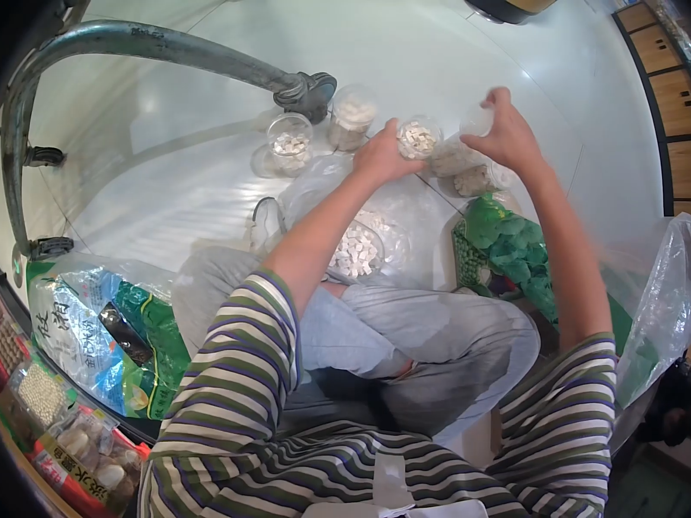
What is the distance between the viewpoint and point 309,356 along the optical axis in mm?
369

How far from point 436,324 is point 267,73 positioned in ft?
1.490

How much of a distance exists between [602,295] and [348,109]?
460 mm

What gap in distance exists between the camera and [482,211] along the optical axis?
1.568 feet

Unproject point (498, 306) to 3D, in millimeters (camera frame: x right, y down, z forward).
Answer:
(256, 80, 388)

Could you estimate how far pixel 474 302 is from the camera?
1.358 ft

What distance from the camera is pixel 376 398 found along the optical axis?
0.456 m

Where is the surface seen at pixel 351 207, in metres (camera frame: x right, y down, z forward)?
(0.008, -0.068, 0.347)

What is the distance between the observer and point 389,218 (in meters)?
0.524

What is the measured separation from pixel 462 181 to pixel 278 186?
38.4 cm

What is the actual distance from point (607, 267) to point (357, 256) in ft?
1.453

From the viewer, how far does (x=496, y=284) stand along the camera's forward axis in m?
0.459

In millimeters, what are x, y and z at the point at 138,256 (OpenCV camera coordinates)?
(-526, -9, 521)

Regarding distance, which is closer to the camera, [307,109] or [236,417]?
[236,417]

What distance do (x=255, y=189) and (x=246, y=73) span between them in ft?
0.875

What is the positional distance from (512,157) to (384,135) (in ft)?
0.698

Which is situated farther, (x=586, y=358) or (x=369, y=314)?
(x=369, y=314)

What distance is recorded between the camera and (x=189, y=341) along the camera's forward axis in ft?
1.008

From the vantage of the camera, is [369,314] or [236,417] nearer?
[236,417]

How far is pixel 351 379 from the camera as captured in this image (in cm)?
49.7

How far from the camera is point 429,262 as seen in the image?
0.552 meters
